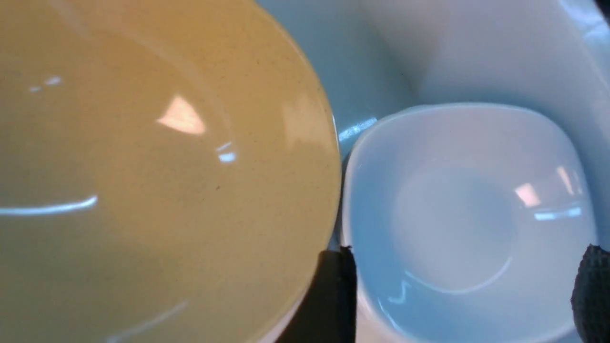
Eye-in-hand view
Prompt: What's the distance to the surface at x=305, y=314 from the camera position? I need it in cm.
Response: 9 cm

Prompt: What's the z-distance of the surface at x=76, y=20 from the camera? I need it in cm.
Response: 26 cm

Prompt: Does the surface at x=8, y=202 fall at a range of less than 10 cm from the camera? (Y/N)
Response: N

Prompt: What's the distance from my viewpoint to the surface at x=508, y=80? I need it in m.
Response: 0.25 m

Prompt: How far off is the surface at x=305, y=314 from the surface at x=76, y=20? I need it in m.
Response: 0.26 m

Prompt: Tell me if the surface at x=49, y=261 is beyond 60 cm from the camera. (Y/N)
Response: N

